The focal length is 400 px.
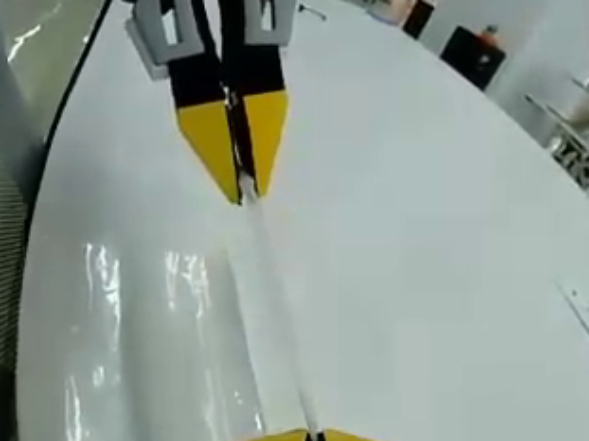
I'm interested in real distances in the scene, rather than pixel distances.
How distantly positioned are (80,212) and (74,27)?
10.519 ft

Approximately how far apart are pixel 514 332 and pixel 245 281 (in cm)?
26.9

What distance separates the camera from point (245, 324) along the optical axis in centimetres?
24.9

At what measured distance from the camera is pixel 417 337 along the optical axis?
0.29 m

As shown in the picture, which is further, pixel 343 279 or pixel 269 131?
pixel 343 279

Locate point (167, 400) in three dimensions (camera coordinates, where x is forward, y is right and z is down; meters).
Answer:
(0.192, -0.069, 0.095)

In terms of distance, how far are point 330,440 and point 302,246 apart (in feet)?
0.76

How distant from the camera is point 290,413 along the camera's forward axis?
0.21m

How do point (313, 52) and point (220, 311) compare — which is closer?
point (220, 311)

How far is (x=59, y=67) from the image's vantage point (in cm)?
207.7

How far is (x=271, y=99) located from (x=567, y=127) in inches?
99.44

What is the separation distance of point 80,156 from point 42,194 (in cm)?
5.7

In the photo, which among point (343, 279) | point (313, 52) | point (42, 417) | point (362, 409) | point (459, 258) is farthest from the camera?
point (313, 52)

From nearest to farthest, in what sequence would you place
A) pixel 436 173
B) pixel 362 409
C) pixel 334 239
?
pixel 362 409 < pixel 334 239 < pixel 436 173

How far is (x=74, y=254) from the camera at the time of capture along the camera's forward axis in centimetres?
23.5

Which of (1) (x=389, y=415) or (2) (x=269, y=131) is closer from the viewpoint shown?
(2) (x=269, y=131)

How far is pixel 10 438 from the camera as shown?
0.14 meters

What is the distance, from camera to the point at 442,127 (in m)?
0.72

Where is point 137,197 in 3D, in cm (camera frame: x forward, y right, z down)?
(29.4, -12.1, -1.8)

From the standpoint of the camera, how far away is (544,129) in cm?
251.5

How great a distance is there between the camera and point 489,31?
2.28 m

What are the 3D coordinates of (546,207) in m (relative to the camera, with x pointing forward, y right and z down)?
(0.657, 0.478, -0.031)

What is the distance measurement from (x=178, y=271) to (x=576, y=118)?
8.896 feet
